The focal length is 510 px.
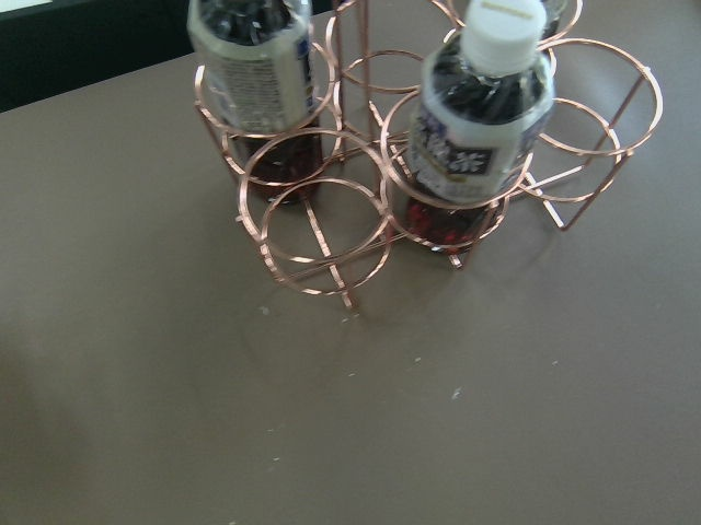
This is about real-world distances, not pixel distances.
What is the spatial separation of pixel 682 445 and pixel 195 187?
0.406 m

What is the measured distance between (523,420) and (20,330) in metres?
0.374

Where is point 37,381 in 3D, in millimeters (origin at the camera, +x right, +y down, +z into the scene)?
(-228, 84, 370)

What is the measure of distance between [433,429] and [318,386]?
0.278ft

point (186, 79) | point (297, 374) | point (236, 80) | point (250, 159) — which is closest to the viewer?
point (236, 80)

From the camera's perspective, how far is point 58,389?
36.7 centimetres

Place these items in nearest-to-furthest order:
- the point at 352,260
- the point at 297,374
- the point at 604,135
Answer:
the point at 297,374 → the point at 352,260 → the point at 604,135

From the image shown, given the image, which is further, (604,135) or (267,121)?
(604,135)

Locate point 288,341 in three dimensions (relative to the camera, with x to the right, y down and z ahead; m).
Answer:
(-0.046, 0.056, 0.374)

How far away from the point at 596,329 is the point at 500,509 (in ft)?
0.471

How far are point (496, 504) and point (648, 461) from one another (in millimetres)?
107

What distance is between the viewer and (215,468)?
0.345 m

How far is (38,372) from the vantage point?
0.372 metres

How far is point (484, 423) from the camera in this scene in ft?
1.145

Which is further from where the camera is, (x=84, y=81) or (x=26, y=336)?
(x=84, y=81)

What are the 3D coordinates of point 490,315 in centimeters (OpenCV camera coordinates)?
(10.3, 3.7, 37.6)

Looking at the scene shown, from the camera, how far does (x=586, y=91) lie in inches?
17.49

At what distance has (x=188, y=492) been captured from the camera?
340mm

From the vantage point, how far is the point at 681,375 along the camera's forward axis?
356 mm

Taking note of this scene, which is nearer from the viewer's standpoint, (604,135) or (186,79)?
(604,135)

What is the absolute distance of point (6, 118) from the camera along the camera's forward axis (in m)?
0.454

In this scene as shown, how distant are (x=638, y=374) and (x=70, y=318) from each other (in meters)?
0.417

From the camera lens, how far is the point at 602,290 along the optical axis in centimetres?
38.0
